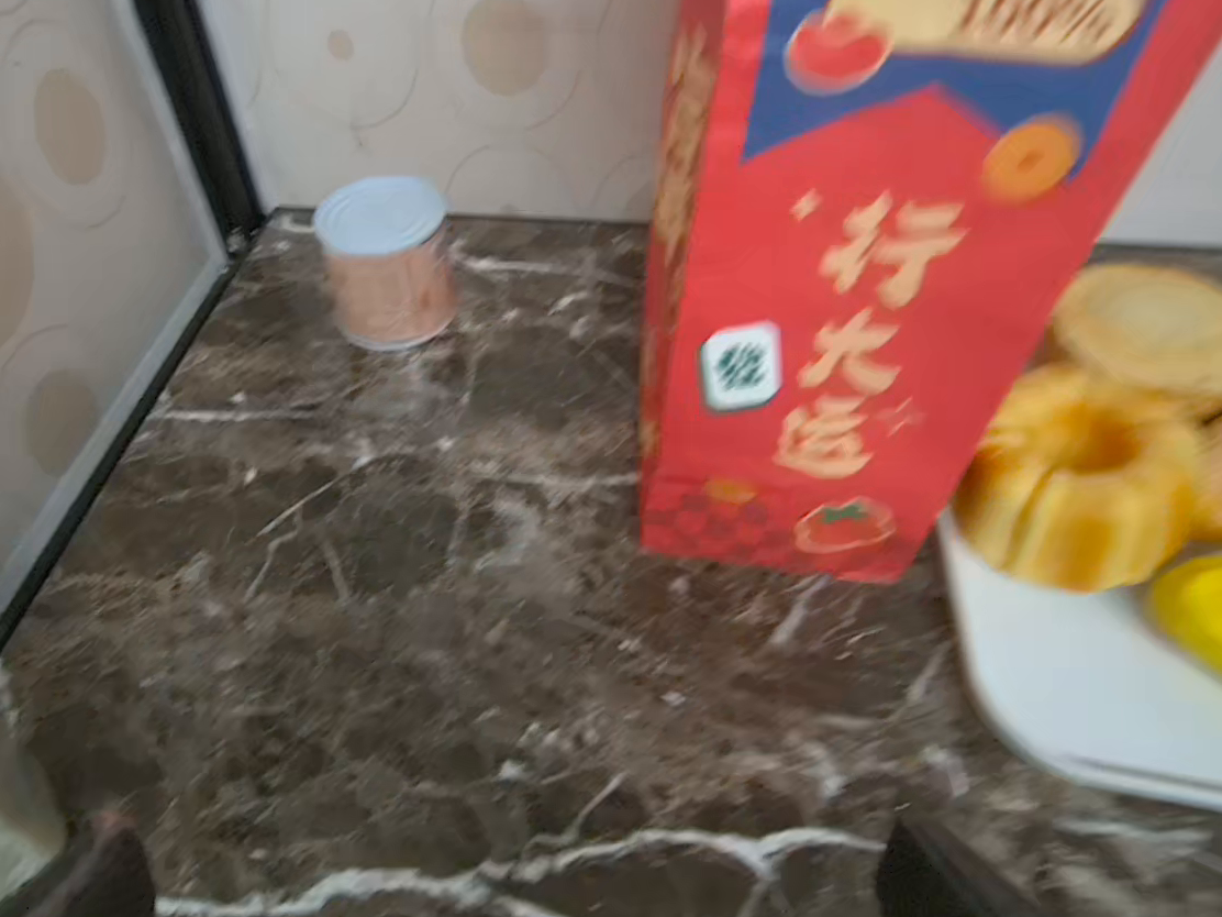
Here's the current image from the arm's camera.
At which pixel can you see the red paper bag, and how far away, in metres?
(875, 187), 0.209 meters
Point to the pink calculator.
The camera can't see the pink calculator from here.
In this image, is the pink can narrower than 0.09 meters? Yes or no?
yes
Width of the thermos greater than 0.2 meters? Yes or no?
I can't tell, because I don't see any thermos.
